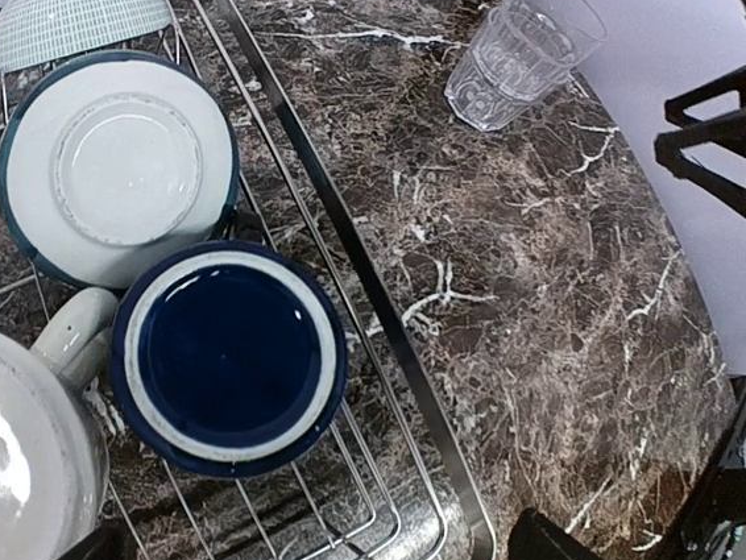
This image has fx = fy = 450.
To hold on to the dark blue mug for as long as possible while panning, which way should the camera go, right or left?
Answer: Left
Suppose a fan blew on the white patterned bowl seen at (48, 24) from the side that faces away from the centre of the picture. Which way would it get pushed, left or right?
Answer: Right
